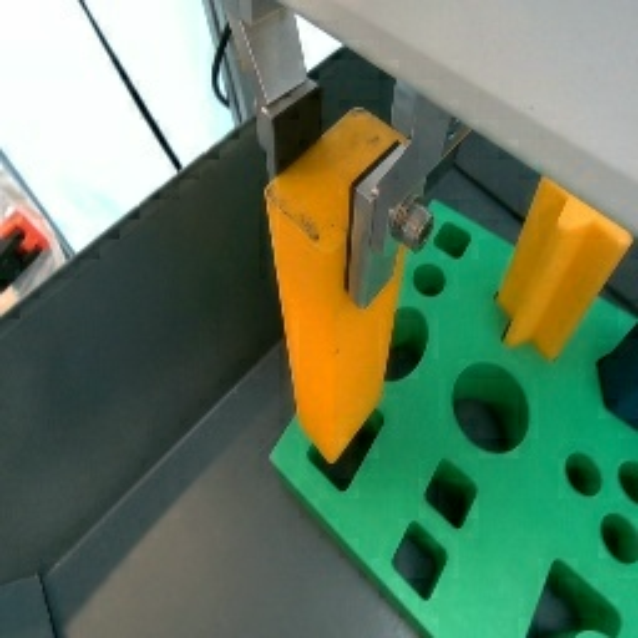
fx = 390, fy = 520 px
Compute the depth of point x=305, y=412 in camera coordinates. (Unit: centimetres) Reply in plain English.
Point x=305, y=412 sits about 24.1cm away.
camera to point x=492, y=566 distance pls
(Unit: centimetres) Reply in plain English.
Estimated at 23.6cm.
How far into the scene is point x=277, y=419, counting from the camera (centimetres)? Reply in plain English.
Looks like 34.1cm.
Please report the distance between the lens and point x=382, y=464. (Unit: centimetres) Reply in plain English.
Depth: 26.8cm.
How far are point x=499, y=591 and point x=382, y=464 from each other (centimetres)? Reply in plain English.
Just about 8.8cm.
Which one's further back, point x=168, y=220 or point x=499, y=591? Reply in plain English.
Point x=168, y=220.
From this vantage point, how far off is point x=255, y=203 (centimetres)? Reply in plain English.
About 30.6cm from the camera.
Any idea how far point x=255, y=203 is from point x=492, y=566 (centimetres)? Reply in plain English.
24.9cm
